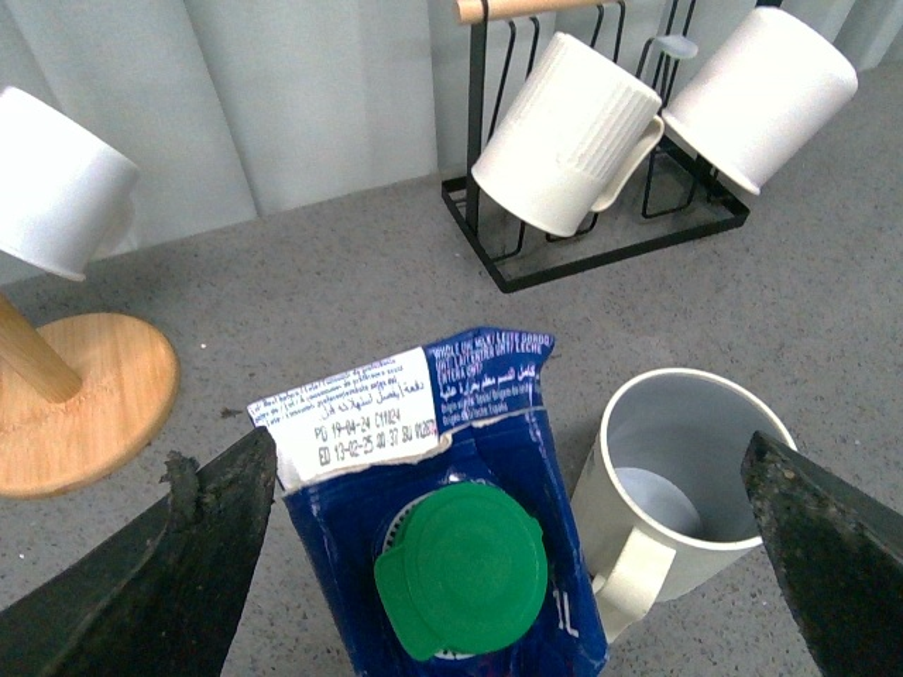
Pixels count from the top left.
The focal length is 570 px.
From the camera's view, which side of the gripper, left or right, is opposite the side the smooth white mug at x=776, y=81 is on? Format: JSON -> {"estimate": "left"}
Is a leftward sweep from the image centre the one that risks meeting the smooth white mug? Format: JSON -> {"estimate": "no"}
